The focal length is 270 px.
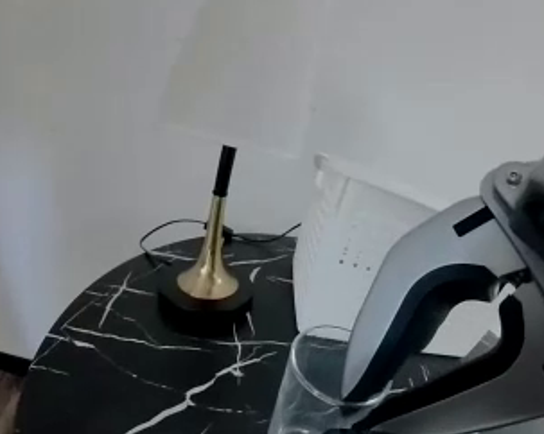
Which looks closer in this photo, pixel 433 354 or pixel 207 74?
pixel 433 354

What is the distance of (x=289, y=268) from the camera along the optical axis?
1.705 feet

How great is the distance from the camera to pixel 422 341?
11.5cm

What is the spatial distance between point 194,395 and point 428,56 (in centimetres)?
76.8

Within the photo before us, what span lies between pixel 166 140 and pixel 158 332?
43.9 centimetres

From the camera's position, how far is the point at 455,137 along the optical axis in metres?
0.60

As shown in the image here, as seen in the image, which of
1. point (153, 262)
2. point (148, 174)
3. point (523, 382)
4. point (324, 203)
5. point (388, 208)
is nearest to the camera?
point (523, 382)

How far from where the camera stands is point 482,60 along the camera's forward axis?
53.5cm

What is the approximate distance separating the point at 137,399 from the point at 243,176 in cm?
49.9

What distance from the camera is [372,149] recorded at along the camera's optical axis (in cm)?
62.0

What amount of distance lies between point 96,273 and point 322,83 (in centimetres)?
72.5

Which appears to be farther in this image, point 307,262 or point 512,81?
point 512,81

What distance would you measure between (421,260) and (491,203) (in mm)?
38

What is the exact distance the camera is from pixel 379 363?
0.10 meters

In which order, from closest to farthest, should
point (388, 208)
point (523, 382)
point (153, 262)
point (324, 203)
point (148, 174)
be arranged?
point (523, 382)
point (388, 208)
point (324, 203)
point (153, 262)
point (148, 174)

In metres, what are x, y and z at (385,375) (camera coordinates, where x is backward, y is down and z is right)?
(-0.104, 0.074, 0.051)

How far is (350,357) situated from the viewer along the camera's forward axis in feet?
0.37

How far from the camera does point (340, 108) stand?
0.60m

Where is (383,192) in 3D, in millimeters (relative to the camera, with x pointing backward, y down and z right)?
(-258, -28, 108)

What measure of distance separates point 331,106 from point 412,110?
7.50 inches

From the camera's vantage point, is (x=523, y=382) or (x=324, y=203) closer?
(x=523, y=382)

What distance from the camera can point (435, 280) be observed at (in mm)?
97

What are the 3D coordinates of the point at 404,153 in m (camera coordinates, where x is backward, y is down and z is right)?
(-0.618, -0.168, 0.310)
